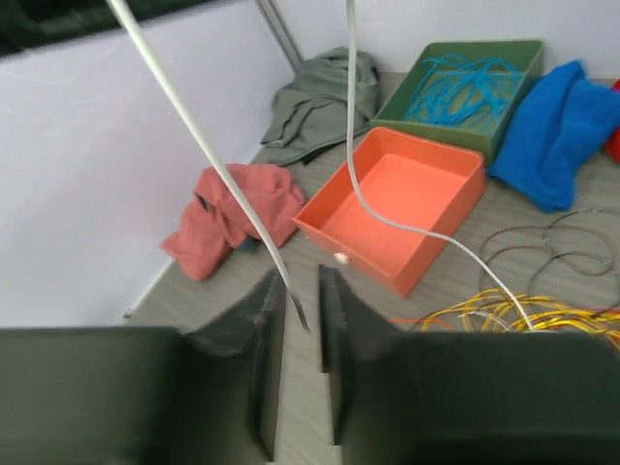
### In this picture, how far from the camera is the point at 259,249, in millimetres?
Looking through the camera, the point at 259,249 is about 631 millimetres away.

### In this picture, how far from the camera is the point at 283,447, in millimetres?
Looking through the camera, the point at 283,447 is about 84 millimetres away.

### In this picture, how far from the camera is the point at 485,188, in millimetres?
Looking through the camera, the point at 485,188 is about 502 millimetres away.

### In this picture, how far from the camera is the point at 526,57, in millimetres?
Looking through the camera, the point at 526,57 is about 556 millimetres away.

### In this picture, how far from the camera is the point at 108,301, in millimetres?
Looking through the camera, the point at 108,301 is about 722 millimetres away.

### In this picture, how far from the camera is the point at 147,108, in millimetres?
Looking through the camera, the point at 147,108 is about 669 millimetres away.

